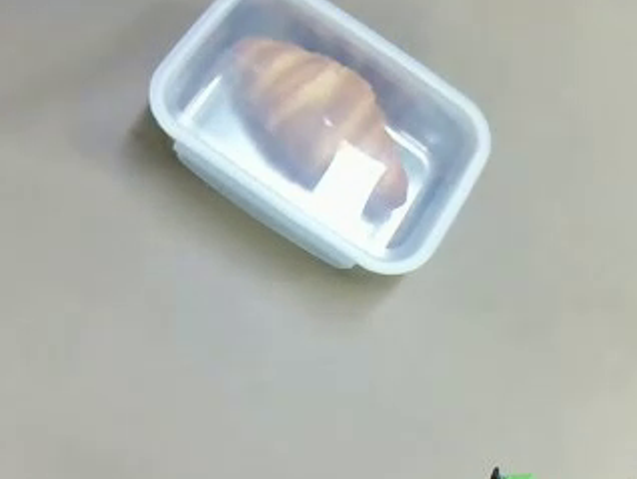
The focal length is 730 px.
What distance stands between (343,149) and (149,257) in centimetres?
13.7

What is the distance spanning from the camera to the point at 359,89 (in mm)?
456

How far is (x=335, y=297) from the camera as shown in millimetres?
460

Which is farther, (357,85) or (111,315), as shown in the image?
(357,85)

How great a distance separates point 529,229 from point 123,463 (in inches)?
12.49

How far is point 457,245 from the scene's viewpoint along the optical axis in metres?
0.49

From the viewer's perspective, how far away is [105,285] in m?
0.43

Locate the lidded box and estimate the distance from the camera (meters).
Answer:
[319, 121], 0.444 meters

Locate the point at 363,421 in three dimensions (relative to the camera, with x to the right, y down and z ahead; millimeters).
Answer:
(29, 113, 442)

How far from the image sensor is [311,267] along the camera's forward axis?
1.514 feet

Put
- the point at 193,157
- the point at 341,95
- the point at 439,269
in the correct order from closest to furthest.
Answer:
the point at 193,157 < the point at 341,95 < the point at 439,269

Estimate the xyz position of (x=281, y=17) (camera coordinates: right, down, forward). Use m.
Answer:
(-0.023, -0.145, 0.460)

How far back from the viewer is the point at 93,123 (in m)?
0.45

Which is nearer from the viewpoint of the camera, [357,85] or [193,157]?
[193,157]

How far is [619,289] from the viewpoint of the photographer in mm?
514

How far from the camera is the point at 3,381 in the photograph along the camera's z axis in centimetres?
39.8

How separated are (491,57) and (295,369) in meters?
0.28

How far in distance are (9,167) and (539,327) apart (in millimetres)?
370
